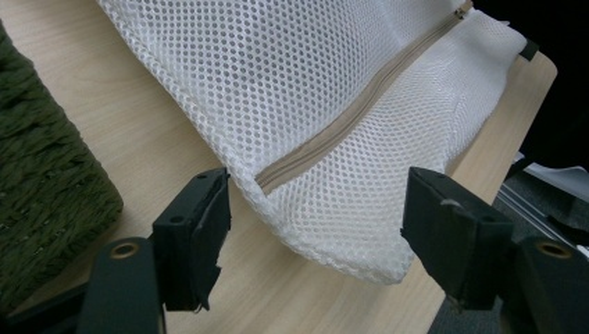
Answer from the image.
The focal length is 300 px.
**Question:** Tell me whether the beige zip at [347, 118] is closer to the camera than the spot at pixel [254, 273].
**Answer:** no

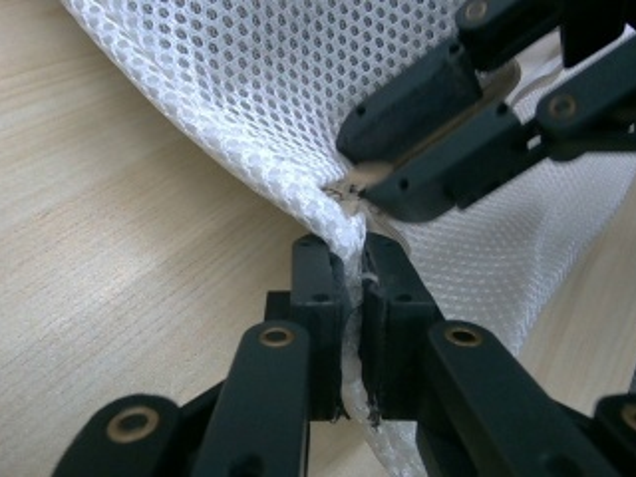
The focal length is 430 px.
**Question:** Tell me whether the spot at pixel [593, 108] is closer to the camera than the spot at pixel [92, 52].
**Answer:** yes

